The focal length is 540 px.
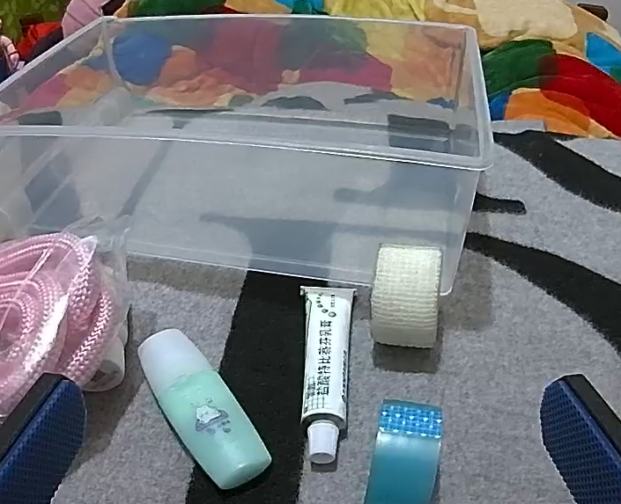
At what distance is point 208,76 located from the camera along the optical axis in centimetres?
35.5

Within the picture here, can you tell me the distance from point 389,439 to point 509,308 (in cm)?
10.9

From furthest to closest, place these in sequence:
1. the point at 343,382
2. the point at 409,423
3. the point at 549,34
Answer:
the point at 549,34 → the point at 343,382 → the point at 409,423

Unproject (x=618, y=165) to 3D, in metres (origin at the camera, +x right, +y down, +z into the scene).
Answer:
(0.200, -0.054, 0.310)

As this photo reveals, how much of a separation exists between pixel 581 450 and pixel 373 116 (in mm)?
289

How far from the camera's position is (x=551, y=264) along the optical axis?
244mm

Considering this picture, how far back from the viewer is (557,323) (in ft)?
0.707

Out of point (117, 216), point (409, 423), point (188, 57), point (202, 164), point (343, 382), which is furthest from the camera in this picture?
point (188, 57)

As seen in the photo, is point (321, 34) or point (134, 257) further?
point (321, 34)

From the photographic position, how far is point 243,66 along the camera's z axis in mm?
343

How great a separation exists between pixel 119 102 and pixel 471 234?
266mm

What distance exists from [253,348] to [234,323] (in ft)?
0.056

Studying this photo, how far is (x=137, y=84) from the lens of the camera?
1.211 ft

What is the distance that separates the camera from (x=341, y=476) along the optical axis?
0.567 ft

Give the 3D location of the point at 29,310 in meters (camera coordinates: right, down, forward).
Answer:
(-0.099, 0.021, 0.174)

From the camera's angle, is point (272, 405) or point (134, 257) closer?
point (272, 405)

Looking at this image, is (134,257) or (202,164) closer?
(202,164)

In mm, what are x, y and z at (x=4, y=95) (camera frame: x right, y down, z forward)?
(-170, -85, 259)

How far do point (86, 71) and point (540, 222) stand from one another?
299 millimetres

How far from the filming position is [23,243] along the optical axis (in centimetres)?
19.8

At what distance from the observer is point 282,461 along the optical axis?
7.01 inches

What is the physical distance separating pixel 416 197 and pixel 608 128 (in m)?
0.529

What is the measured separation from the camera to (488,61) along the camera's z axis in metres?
0.747
